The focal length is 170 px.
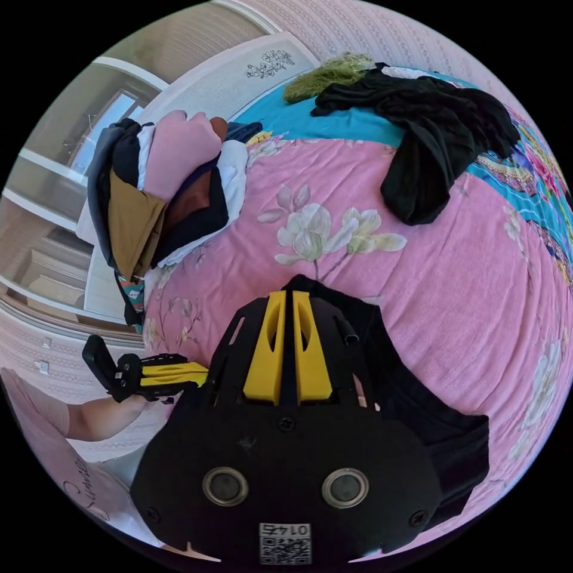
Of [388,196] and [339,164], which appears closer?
[388,196]

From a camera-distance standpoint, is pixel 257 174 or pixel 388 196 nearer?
pixel 388 196

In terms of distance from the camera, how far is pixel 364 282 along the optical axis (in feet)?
0.588

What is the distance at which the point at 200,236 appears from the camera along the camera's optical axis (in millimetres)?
342

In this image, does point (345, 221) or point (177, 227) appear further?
point (177, 227)

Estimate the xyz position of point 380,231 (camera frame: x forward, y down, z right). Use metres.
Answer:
(0.178, -0.074, 0.114)

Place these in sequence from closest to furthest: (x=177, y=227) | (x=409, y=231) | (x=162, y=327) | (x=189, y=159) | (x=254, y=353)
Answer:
(x=254, y=353) < (x=409, y=231) < (x=189, y=159) < (x=177, y=227) < (x=162, y=327)

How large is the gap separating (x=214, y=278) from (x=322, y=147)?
356 millimetres

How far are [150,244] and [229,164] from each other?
0.847ft

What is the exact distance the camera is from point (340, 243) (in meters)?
0.204

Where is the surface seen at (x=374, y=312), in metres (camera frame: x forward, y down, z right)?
(0.163, 0.022, 0.093)

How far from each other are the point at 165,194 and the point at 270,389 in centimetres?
32.7

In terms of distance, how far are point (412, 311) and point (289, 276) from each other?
0.160 m

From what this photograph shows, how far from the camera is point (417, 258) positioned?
15.0cm

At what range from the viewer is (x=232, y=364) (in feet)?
0.223

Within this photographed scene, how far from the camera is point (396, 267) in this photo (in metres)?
0.162

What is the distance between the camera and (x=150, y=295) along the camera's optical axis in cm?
50.9

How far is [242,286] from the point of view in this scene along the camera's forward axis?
10.91 inches

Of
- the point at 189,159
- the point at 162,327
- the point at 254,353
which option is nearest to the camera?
the point at 254,353

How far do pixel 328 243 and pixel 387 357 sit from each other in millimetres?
156

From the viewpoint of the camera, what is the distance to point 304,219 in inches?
9.49

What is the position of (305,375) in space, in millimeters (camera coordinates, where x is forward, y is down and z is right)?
(65, 35, 8)

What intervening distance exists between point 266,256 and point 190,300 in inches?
8.74
